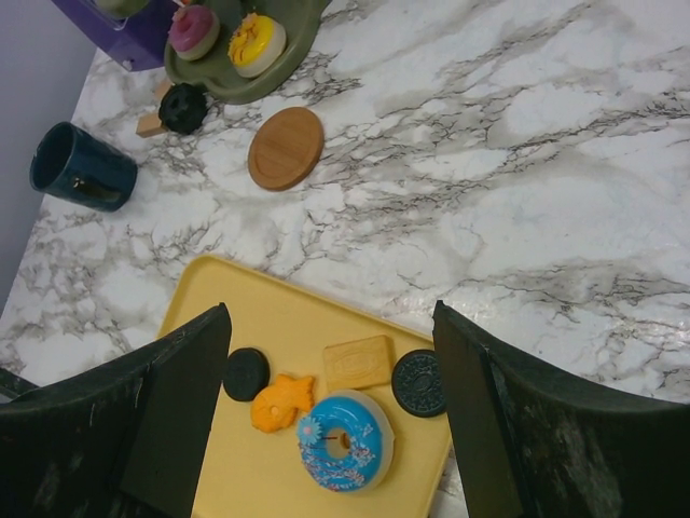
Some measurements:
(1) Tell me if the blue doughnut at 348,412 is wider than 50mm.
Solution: yes
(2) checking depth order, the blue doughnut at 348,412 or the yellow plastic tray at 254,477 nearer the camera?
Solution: blue doughnut
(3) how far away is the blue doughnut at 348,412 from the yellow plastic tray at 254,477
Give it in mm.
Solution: 120
